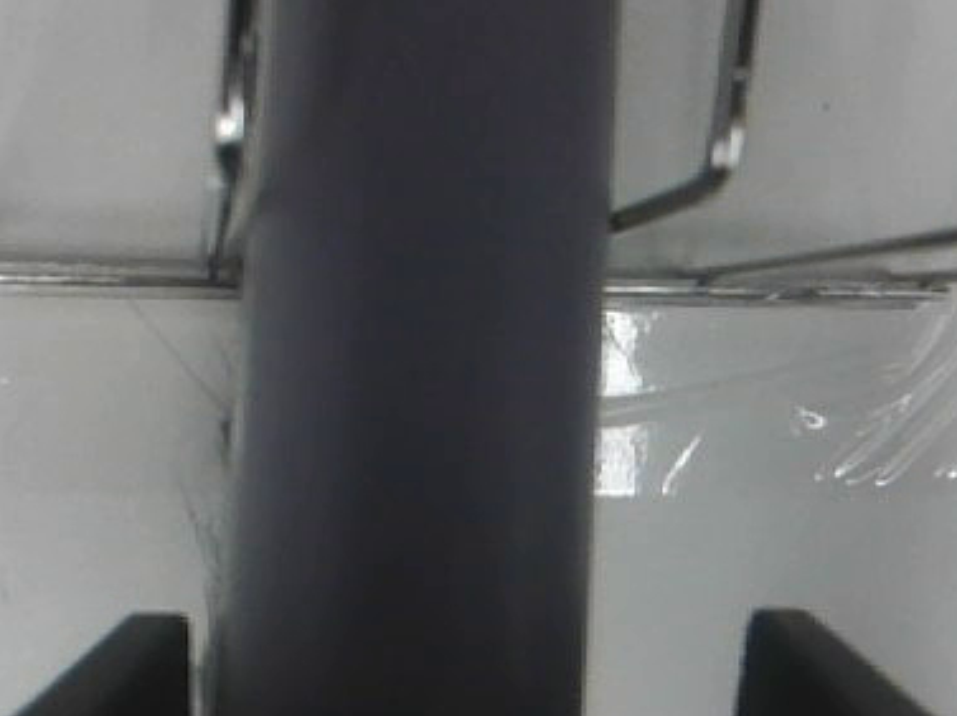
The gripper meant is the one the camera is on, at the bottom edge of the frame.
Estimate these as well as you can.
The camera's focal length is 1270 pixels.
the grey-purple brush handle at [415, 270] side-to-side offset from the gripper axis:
0.4 cm to the left
